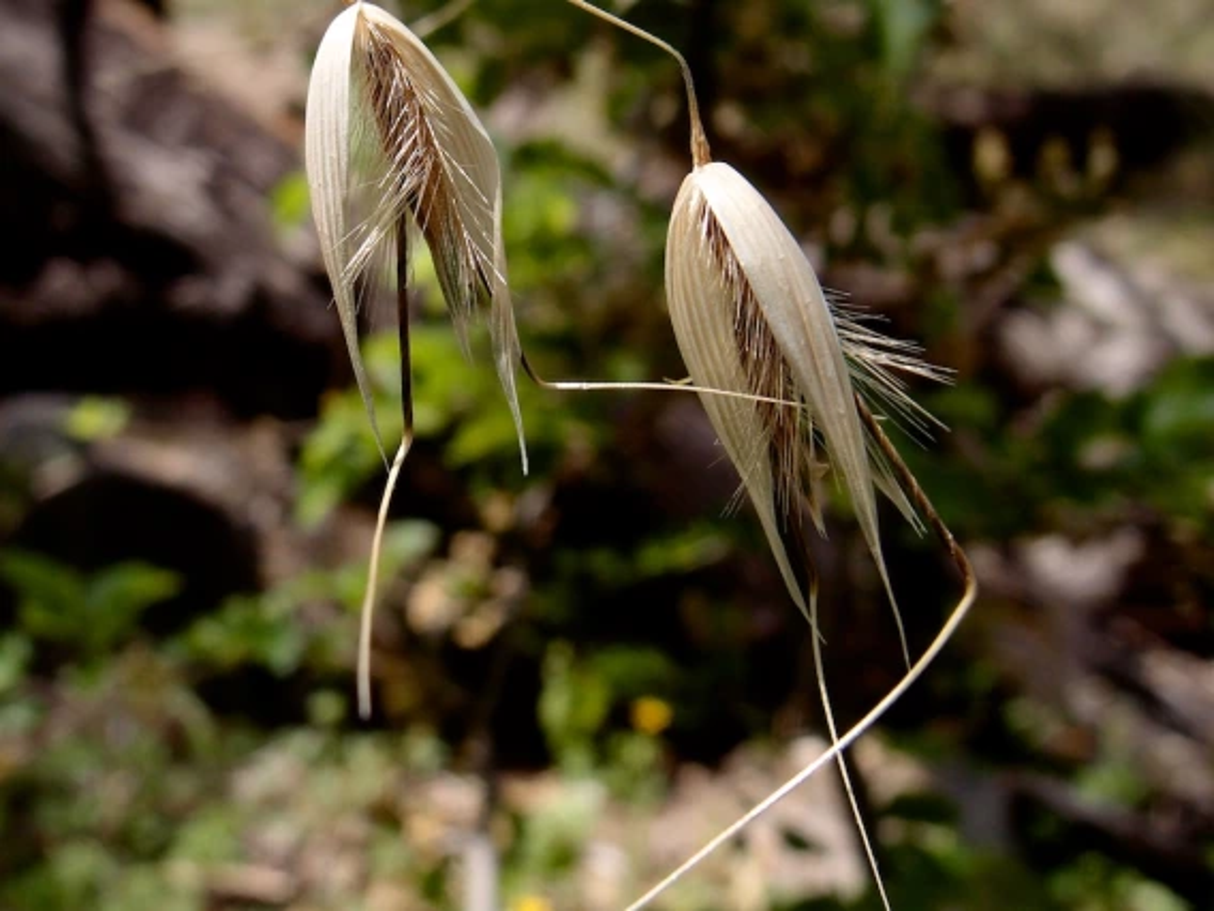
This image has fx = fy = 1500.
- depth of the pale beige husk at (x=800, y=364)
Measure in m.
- 0.070 metres
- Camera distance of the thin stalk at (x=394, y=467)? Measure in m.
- 0.069 metres
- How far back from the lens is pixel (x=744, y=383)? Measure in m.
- 0.073 metres
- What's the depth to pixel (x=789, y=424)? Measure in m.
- 0.076 metres
